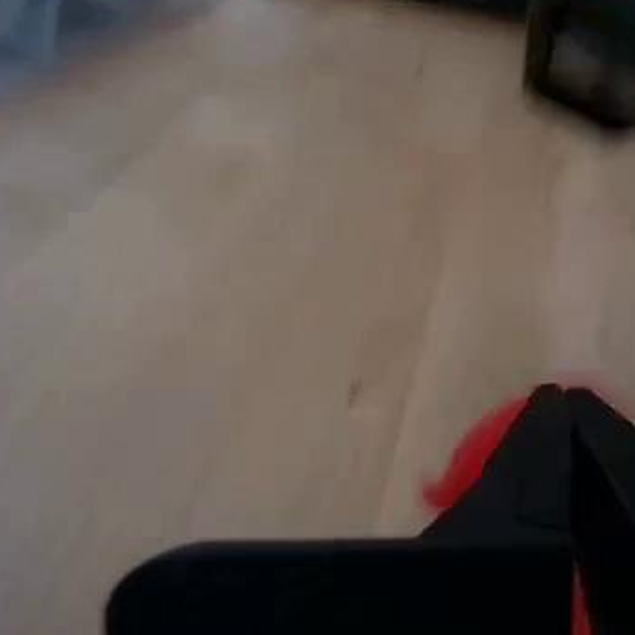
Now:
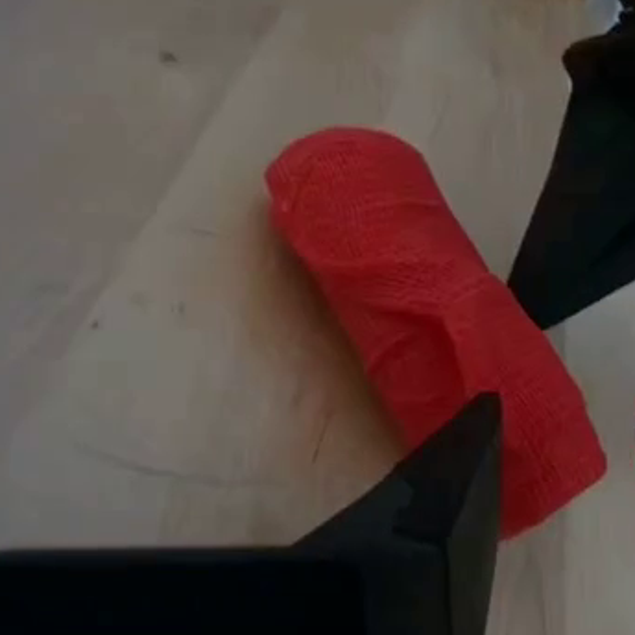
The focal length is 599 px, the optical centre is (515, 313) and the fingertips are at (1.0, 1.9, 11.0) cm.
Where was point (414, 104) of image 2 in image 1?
[578, 322]
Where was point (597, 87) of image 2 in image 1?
out of view
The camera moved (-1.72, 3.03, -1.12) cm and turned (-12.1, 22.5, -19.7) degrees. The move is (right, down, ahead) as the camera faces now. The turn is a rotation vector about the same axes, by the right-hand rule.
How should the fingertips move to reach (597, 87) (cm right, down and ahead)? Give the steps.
Same point in image 1: out of view, so can't triangulate
Depth by eye ≈ 16.4 cm
Right of the camera = (x - centre x) * depth / focal length = (597 - 515) * 16.4 / 599 = 2.2 cm
Down from the camera = (y - centre y) * depth / focal length = (87 - 313) * 16.4 / 599 = -6.2 cm
Offset = (right, down, depth) - fingertips = (2.2, -6.2, 16.4) - (1.0, 1.9, 11.0) = (1.2, -8.1, 5.4) cm
Between the fingers? no
